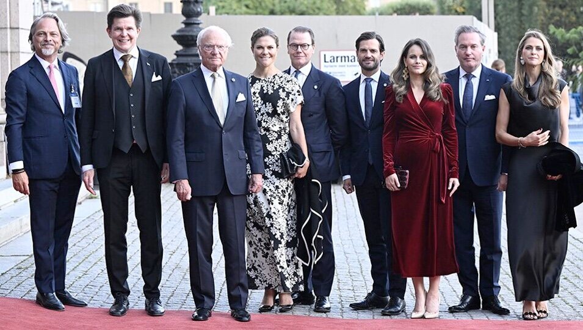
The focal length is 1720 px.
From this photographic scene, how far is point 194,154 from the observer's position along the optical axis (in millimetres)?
12310

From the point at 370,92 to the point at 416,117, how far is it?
0.89 m

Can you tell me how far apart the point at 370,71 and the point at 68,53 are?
82.1 feet

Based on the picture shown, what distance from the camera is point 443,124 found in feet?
41.3

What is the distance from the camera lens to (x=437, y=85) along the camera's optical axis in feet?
40.8

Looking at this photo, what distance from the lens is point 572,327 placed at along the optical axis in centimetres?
1173

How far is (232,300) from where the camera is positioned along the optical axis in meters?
12.5

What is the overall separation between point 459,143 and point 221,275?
149 inches

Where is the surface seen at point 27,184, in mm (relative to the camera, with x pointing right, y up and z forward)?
(-1942, -146, 12669)

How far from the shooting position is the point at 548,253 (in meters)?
12.7

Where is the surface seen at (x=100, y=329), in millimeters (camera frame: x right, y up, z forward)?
(-1278, -1100, 11536)

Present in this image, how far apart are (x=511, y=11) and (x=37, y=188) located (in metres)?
63.1

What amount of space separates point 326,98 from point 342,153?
53cm

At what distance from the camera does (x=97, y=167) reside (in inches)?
485

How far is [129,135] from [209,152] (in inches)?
23.0

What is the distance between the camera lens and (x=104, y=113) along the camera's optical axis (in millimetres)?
12330

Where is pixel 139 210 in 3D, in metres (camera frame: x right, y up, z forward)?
(-1.11, -0.33, 12.57)

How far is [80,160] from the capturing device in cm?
1262
